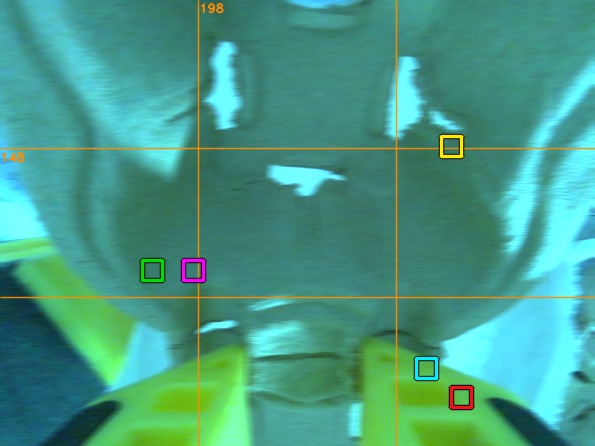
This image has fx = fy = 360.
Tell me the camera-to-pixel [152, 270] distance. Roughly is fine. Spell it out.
nine centimetres
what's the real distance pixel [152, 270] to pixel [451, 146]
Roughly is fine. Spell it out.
eight centimetres
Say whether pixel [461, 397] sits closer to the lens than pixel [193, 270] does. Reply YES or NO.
YES
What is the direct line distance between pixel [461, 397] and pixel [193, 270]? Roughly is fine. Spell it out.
six centimetres
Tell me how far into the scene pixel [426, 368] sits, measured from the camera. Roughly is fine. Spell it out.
seven centimetres
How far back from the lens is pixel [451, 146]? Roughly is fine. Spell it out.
nine centimetres
